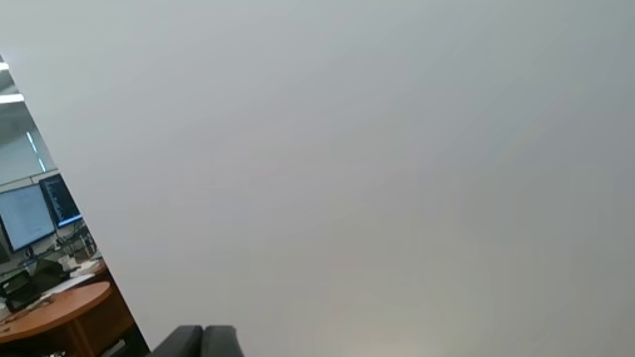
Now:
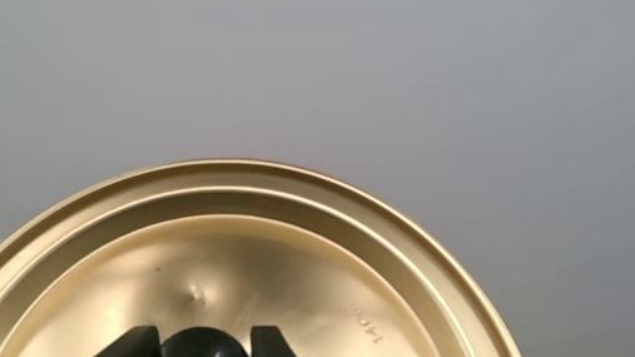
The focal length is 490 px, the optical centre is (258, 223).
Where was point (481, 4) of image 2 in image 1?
out of view
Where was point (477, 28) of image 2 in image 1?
out of view
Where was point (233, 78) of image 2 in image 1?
out of view
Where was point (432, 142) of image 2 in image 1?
out of view
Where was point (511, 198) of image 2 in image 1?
out of view
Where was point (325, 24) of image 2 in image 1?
out of view
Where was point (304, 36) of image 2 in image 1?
out of view
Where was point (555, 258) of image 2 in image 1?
out of view
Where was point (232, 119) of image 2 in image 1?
out of view
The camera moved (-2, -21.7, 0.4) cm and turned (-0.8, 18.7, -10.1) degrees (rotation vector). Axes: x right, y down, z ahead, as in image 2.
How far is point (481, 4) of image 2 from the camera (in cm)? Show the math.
Same point in image 1: out of view, so can't triangulate
Depth by eye: about 35.6 cm
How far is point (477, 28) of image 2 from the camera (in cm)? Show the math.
Same point in image 1: out of view, so can't triangulate
Depth by eye: about 36.1 cm
